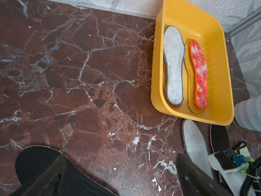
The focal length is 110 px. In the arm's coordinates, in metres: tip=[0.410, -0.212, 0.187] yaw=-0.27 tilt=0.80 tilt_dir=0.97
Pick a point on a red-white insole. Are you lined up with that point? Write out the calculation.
Red-white insole: pixel (199, 74)
Spot straight below the gripper: (97, 141)
Offset right in the picture ≈ 0.318 m
Offset up in the picture ≈ 0.191 m
Picture right, in the arm's axes = (cos(yaw), sin(yaw)) = (cos(-0.27), sin(-0.27)) = (0.964, -0.267)
Picture up, in the arm's axes = (-sin(yaw), cos(yaw)) = (0.267, 0.964)
Move = offset right * picture right + offset up * picture up = 0.318 * (0.964, -0.267) + 0.191 * (0.267, 0.964) = (0.358, 0.099) m
New position = tip + move = (0.410, -0.212) + (0.358, 0.099) = (0.768, -0.113) m
Distance to move = sqrt(0.358^2 + 0.099^2) = 0.371 m
Lined up (within 0.02 m)? 0.371 >= 0.02, so no
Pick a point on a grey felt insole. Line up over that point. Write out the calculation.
Grey felt insole: pixel (174, 65)
Spot straight below the gripper: (97, 141)
Offset right in the picture ≈ 0.210 m
Offset up in the picture ≈ 0.200 m
Picture right, in the arm's axes = (cos(yaw), sin(yaw)) = (cos(-0.27), sin(-0.27)) = (0.964, -0.267)
Picture up, in the arm's axes = (-sin(yaw), cos(yaw)) = (0.267, 0.964)
Move = offset right * picture right + offset up * picture up = 0.210 * (0.964, -0.267) + 0.200 * (0.267, 0.964) = (0.256, 0.137) m
New position = tip + move = (0.410, -0.212) + (0.256, 0.137) = (0.666, -0.075) m
Distance to move = sqrt(0.256^2 + 0.137^2) = 0.290 m
Already lined up (within 0.02 m)? 0.290 >= 0.02, so no
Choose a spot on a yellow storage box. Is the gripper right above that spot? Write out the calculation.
Yellow storage box: pixel (194, 118)
Spot straight below the gripper: (97, 141)
Offset right in the picture ≈ 0.215 m
Offset up in the picture ≈ 0.047 m
Picture right, in the arm's axes = (cos(yaw), sin(yaw)) = (cos(-0.27), sin(-0.27)) = (0.964, -0.267)
Picture up, in the arm's axes = (-sin(yaw), cos(yaw)) = (0.267, 0.964)
Move = offset right * picture right + offset up * picture up = 0.215 * (0.964, -0.267) + 0.047 * (0.267, 0.964) = (0.220, -0.012) m
New position = tip + move = (0.410, -0.212) + (0.220, -0.012) = (0.630, -0.224) m
Distance to move = sqrt(0.220^2 + (-0.012)^2) = 0.220 m
Lined up (within 0.02 m)? 0.220 >= 0.02, so no
